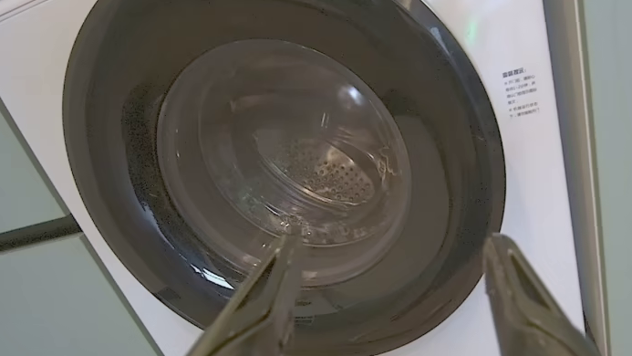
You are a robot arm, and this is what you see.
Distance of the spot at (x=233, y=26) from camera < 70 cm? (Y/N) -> Y
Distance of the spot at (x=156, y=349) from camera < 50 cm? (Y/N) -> N
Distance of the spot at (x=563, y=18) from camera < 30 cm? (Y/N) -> N
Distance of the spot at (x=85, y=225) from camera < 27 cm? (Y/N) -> N
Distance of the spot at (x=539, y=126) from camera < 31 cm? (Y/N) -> N
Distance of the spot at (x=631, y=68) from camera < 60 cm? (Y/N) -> Y
